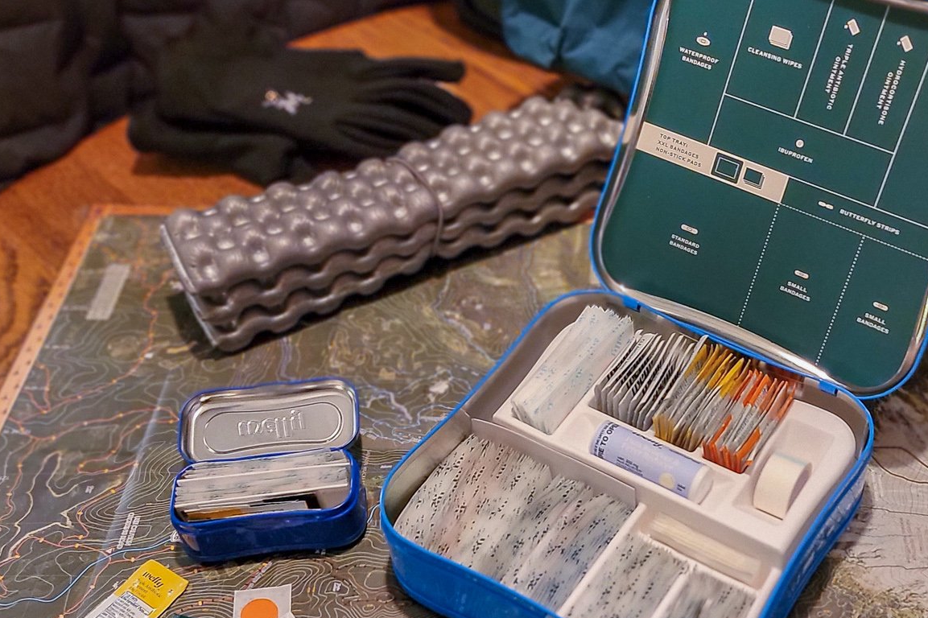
The silver tin lid near <270, 418> appears at a camera distance of 57 centimeters.
The depth at the yellow welly packet near <122, 615> is 51 centimeters.
The camera is separated from the black glove near <311, 97> by 68 centimeters.
